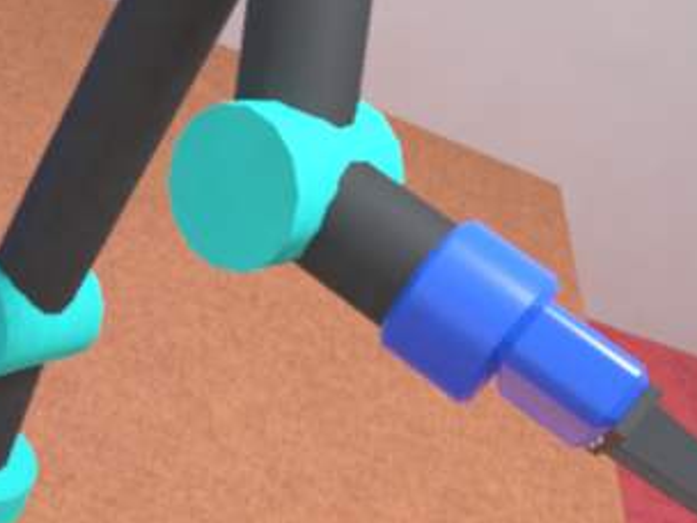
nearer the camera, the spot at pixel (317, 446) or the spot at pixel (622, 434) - the spot at pixel (622, 434)
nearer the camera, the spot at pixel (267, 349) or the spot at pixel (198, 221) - the spot at pixel (198, 221)
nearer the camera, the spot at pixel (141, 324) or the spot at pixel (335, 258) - the spot at pixel (335, 258)
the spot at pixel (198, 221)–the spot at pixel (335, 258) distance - 2.3 inches
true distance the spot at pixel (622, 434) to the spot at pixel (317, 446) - 22.4 inches
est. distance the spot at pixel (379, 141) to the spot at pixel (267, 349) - 22.4 inches
